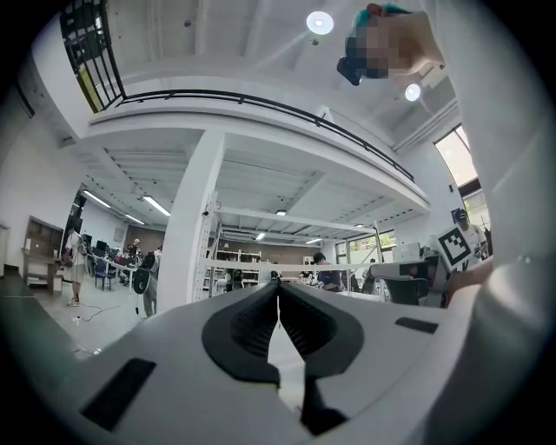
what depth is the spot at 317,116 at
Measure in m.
2.07
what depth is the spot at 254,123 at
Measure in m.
1.27
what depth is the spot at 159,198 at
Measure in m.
2.92
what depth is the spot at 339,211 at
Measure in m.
3.59
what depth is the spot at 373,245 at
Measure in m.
4.64
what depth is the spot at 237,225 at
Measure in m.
1.50
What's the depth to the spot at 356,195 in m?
2.68
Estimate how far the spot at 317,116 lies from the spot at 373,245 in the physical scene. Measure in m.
5.07
